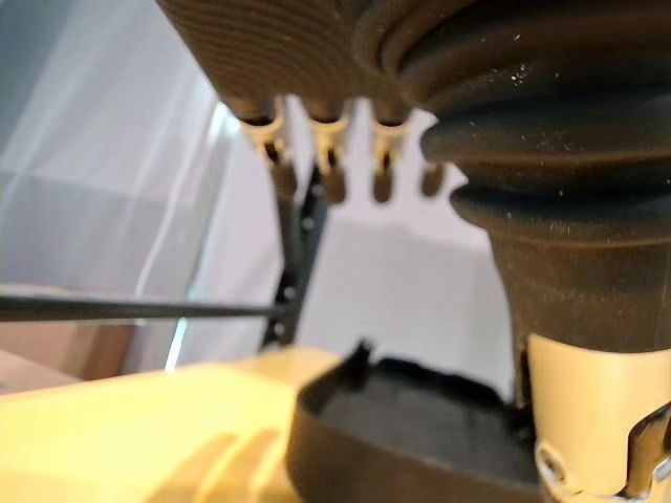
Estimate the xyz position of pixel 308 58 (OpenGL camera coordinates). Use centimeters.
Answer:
(-0.8, 4.9, -7.6)

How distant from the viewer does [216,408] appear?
19.2 cm

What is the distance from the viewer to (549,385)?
61 mm

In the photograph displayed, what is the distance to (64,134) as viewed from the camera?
40.59 inches

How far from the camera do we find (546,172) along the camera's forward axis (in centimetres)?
5.0

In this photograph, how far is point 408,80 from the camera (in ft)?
0.209

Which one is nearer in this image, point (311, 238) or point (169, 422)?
point (169, 422)

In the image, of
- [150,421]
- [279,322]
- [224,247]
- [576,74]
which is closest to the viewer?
[576,74]

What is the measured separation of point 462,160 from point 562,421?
0.054 m

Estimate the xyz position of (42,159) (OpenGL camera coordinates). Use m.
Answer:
(-0.999, 0.334, -1.036)

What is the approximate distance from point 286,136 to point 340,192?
1.83 inches

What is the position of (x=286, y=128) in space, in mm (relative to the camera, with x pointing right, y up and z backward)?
(-22, 50, -119)

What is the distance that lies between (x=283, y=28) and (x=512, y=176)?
57mm

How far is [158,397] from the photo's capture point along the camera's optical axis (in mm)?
189

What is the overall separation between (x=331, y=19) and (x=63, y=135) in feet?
4.533

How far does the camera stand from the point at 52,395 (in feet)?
0.546

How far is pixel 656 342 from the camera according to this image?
0.051 m

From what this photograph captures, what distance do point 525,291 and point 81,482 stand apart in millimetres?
163

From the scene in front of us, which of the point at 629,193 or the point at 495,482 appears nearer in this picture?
the point at 629,193

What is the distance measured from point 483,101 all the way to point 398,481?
5.34 inches

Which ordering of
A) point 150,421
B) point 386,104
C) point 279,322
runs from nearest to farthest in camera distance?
point 386,104, point 150,421, point 279,322

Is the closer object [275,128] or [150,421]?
[275,128]

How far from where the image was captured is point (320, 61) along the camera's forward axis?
0.253 ft
